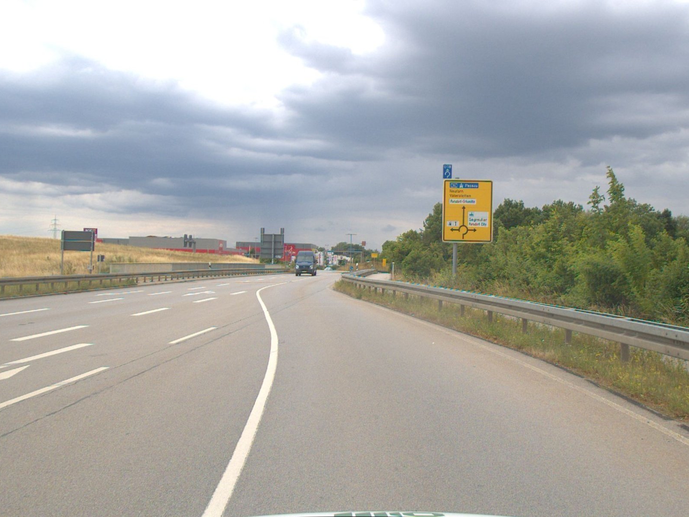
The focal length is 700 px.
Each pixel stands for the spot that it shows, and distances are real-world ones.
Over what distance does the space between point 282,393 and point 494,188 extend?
84.7ft

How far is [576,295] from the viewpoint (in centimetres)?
1981

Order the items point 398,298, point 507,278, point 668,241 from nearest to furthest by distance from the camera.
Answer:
point 668,241 → point 398,298 → point 507,278

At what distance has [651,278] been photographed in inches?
689

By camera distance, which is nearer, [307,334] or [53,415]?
[53,415]

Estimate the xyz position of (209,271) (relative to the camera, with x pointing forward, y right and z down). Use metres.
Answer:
(57.58, -11.10, 0.99)

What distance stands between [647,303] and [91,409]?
1408 cm

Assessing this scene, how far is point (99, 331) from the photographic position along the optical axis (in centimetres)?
1484

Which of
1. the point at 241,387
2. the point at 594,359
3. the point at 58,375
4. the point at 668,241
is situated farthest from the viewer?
the point at 668,241

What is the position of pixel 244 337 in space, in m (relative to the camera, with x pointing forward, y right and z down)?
(13.83, -1.98, 1.49)

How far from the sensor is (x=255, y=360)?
10618 mm

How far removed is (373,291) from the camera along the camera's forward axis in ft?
99.2

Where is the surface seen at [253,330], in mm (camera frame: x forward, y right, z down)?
(15200, -1979, 1488)

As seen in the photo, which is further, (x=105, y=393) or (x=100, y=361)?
(x=100, y=361)

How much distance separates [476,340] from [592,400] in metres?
5.89

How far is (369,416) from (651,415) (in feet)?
9.25

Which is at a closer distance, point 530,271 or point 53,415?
point 53,415

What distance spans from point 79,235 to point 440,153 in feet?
64.0

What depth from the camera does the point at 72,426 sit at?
6.53 meters

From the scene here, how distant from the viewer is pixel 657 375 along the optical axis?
8.05 metres

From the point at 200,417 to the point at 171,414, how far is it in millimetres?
356

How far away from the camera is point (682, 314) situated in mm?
16030

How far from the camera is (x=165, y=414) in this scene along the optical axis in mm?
6952
